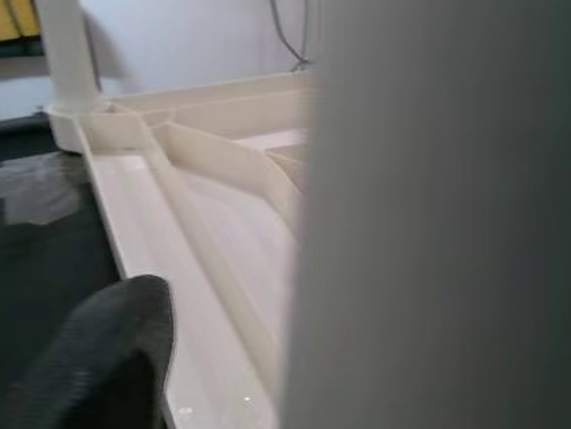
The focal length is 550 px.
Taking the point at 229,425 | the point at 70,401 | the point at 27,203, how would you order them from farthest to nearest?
the point at 27,203, the point at 229,425, the point at 70,401

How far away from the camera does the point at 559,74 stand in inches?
2.93

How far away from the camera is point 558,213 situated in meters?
0.07

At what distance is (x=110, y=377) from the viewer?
0.224 feet

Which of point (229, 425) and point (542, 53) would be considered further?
point (229, 425)

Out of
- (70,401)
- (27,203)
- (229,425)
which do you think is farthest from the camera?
(27,203)

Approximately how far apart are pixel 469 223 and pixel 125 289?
0.06 m

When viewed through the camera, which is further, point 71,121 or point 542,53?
point 71,121

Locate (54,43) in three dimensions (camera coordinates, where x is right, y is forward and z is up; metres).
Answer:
(-0.201, 0.473, 0.148)

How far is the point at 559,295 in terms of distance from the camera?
0.244 feet

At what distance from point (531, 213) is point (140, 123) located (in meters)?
0.41

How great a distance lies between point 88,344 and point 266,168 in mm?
302

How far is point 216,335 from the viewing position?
0.25m

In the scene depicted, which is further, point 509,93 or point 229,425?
point 229,425

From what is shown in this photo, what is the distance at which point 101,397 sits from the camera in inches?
2.59

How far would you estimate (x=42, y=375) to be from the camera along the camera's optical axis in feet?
0.23

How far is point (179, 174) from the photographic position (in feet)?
1.36

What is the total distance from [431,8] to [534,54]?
26 mm

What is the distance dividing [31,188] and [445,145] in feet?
1.29

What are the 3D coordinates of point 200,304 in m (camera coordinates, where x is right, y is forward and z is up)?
(-0.042, 0.266, -0.044)

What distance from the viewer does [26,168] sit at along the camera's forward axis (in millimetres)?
441

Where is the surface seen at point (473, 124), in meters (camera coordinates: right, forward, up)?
(0.028, 0.084, 0.013)
